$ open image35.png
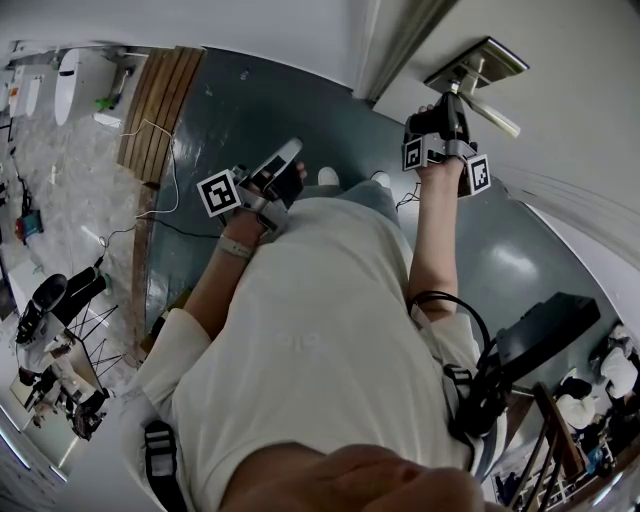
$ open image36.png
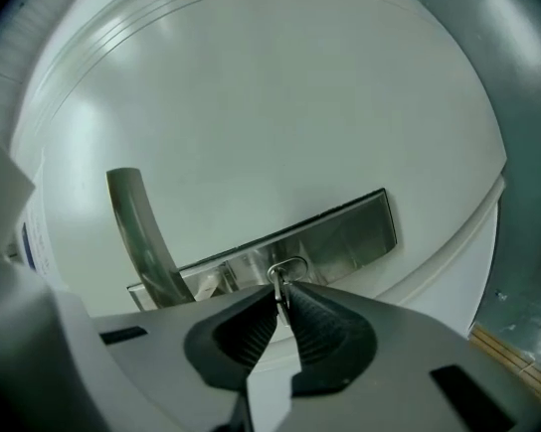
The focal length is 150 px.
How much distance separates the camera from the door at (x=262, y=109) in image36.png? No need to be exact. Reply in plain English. The distance between the lens and the door at (x=262, y=109) in image36.png is 14 cm.
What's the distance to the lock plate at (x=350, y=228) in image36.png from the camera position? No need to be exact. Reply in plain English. The camera is separated from the lock plate at (x=350, y=228) in image36.png by 15 cm.
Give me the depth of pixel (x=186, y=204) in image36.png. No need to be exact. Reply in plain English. From the look of it, pixel (x=186, y=204) in image36.png is 15 cm from the camera.
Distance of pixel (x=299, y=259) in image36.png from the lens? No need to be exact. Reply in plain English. Pixel (x=299, y=259) in image36.png appears at a camera distance of 15 cm.
